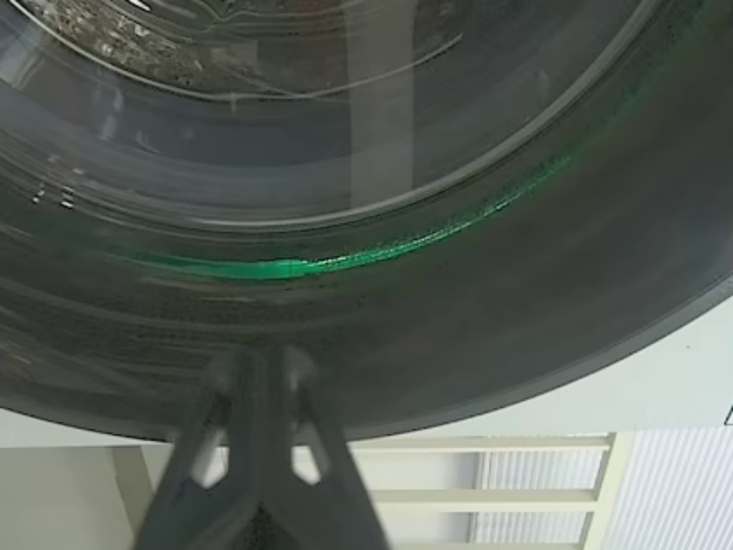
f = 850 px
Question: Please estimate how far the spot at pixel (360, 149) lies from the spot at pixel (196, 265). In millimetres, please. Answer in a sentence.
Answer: It's about 78 millimeters.

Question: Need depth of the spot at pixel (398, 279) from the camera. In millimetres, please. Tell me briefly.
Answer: Roughly 327 millimeters from the viewpoint.

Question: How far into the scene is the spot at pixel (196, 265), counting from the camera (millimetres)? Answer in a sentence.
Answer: It's about 324 millimeters away.

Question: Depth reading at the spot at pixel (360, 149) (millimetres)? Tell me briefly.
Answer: About 333 millimeters.

